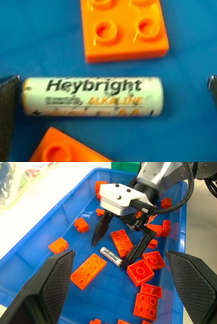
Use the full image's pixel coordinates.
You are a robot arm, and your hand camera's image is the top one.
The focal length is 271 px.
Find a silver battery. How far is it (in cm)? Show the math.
Location: (92, 96)
Endpoints: (22, 96), (163, 96)
Size in the image = 163 - 22 = 141 px
True size ≈ 5.0 cm
Depth = focal length · true size / size in the image = 271 · 5.0 / 141 = 9.6 cm
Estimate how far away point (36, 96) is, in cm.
9.6
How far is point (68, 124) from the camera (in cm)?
10.1
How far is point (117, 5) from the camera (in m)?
0.11
